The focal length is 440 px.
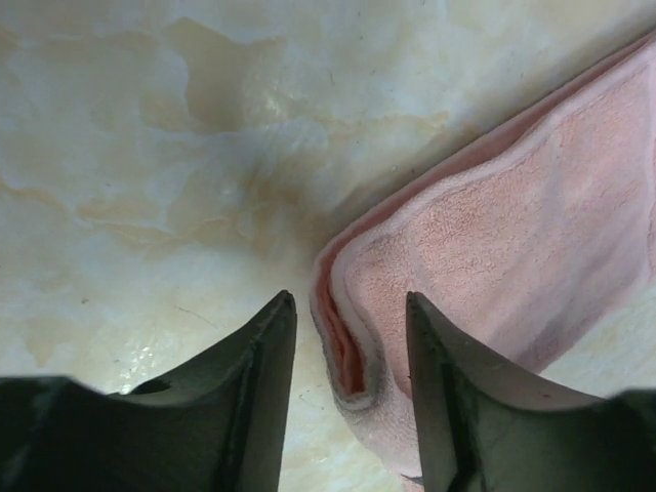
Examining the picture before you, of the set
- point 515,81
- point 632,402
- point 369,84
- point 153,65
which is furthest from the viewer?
point 515,81

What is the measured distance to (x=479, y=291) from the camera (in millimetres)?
206

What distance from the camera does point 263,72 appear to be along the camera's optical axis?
0.429 ft

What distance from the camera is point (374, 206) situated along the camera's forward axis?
0.579ft

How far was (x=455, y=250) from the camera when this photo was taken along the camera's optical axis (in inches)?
7.24

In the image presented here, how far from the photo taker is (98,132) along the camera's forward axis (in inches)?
4.74

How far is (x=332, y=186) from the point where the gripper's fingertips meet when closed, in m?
0.044

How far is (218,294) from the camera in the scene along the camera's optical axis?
0.165 metres

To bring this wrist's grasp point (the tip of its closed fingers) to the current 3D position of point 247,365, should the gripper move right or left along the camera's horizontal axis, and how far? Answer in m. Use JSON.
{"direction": "left", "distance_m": 0.023}

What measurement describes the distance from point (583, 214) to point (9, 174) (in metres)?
0.233

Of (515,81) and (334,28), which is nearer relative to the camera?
(334,28)

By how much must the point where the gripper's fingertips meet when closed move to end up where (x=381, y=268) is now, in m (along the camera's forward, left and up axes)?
(0.021, -0.013, 0.011)

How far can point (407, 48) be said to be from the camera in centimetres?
14.7

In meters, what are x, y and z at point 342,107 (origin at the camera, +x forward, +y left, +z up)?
(0.148, -0.005, 0.046)

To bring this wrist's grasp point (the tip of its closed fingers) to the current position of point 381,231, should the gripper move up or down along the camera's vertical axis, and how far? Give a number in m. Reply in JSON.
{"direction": "up", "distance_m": 0.025}

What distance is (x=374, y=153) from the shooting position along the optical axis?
0.534ft

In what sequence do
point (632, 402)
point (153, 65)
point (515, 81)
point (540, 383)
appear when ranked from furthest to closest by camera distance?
point (515, 81) → point (153, 65) → point (540, 383) → point (632, 402)

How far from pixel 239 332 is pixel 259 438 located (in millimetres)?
29

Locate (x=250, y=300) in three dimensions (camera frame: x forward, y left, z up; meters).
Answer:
(0.174, 0.030, -0.021)

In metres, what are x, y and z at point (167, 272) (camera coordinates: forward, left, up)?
(0.151, 0.054, -0.009)

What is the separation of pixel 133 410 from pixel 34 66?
0.330 feet

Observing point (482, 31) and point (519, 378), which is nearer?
point (519, 378)

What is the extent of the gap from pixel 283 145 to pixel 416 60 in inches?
2.17

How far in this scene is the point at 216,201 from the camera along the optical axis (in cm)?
14.5

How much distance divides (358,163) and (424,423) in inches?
3.65

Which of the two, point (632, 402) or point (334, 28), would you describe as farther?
point (334, 28)
